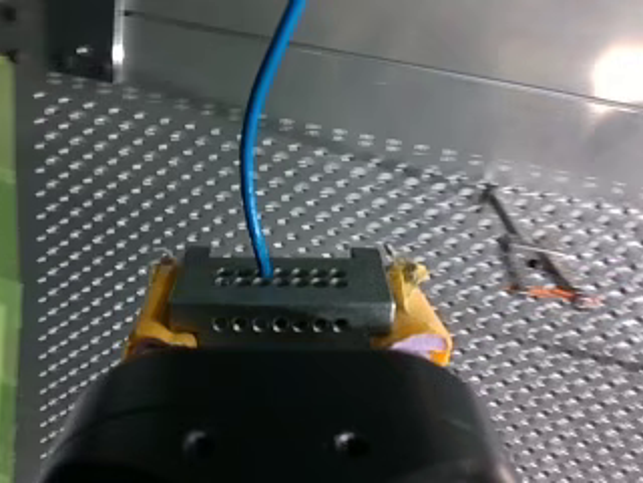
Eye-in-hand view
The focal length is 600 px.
the depth at the point at x=278, y=292? (in centimeters)
The picture puts the point at x=278, y=292 at a depth of 11.6 cm.
For this image, determine the depth of the spot at pixel x=481, y=270. (in centimeters)
From where the picture was taken, the spot at pixel x=481, y=270 is about 47.6 cm away.
Work out how far the perforated table at x=159, y=182 is from the camera's viewpoint. (in centimeters)
The camera is separated from the perforated table at x=159, y=182 by 47.0 cm.
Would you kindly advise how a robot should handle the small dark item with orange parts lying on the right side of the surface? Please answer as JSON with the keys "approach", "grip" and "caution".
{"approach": "Come down slowly from above and line up with a narrow dark part", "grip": "Pinch it gently across a thin section", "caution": "Avoid pressing hard or snagging it on the textured surface, as it looks thin"}
Pick the nearer of the spot at pixel x=429, y=49 and the spot at pixel x=97, y=308.
Measured from the camera, the closer of the spot at pixel x=429, y=49 and the spot at pixel x=97, y=308 is the spot at pixel x=429, y=49.
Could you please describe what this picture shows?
A wrist or gripper camera looks past a dark part with rows of holes and yellowish pieces at its sides, with a blue cable rising beside it, towards a textured metal surface where a small dark and orange item lies.
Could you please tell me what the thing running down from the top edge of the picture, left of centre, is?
A blue cable
